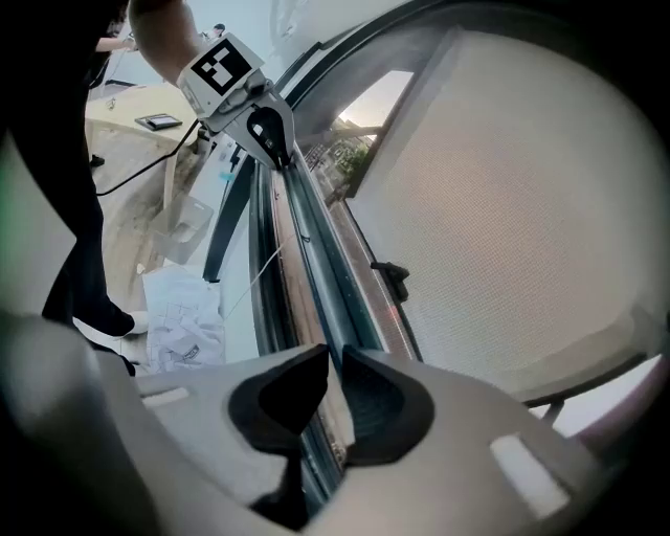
I'd like the distance from the camera to the surface at (210, 361). Write numbers in words.
Answer: six hundred eight millimetres
Depth to the surface at (363, 204), please. Write numbers in words.
Answer: five hundred sixty-eight millimetres
Say the depth of the surface at (291, 132). Write numbers in words.
Answer: one hundred ninety-four millimetres
What distance is the surface at (429, 206) from the camera at? Write numbers in words.
Answer: three hundred fifty-five millimetres
Give me the depth of the surface at (223, 292). Write numbers in words.
Answer: seven hundred twenty-five millimetres
Find the distance between the surface at (316, 292) and the surface at (291, 132). Write numbers in words.
Answer: two hundred forty millimetres
Can you tell me whether the surface at (316, 292) or the surface at (473, 277) is closer to the camera?
Answer: the surface at (316, 292)
